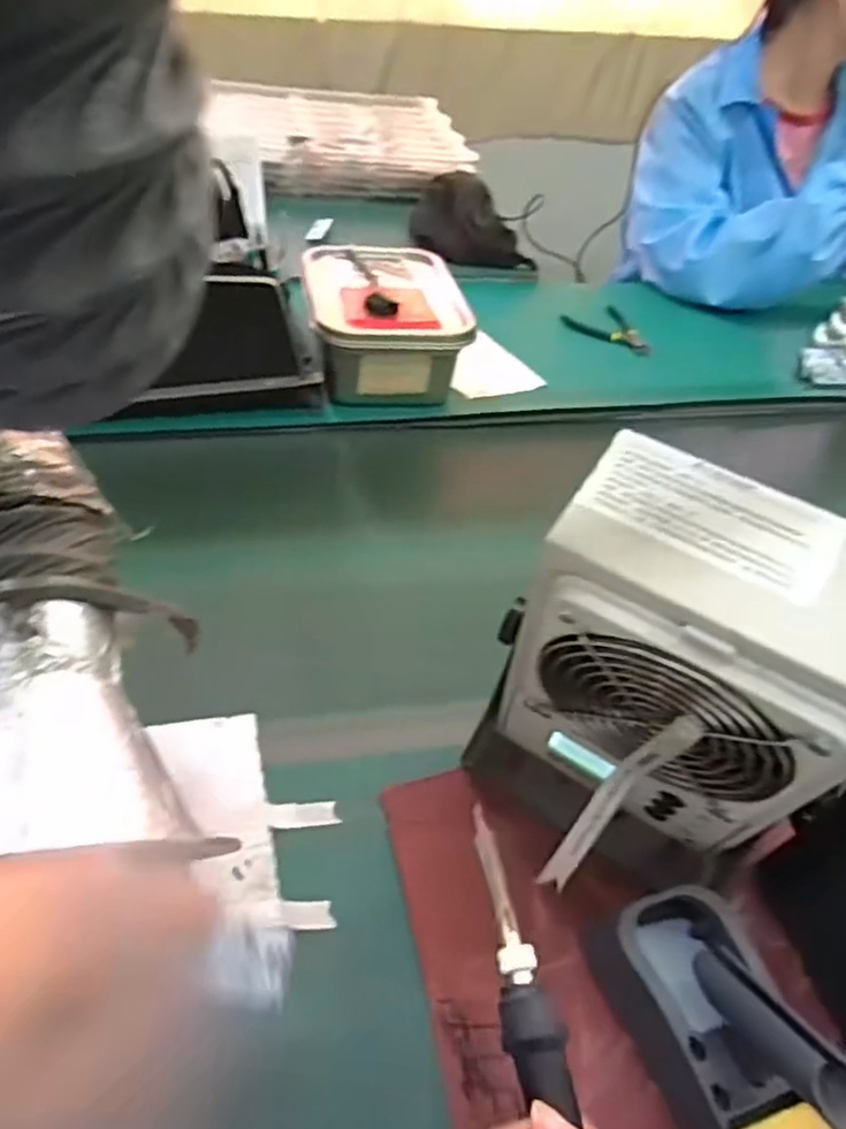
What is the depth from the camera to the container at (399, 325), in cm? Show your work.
Edge pixels: (310, 320), (476, 320)
Real size across the line of sight ≈ 18.8 cm
Apparent size = 476 − 310 = 166 px
Focal length ≈ 750 px
Distance from the camera = focal length × real size ÷ apparent size = 750 × 18.8 ÷ 166 = 84.9 cm
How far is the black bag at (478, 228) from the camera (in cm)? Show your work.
Edge pixels: (428, 182), (536, 269)
Real size across the line of sight ≈ 20.8 cm
Apparent size = √((536 − 428)² + (269 − 182)²) = 139 px
Distance from the camera = focal length × real size ÷ apparent size = 750 × 20.8 ÷ 139 = 112.2 cm
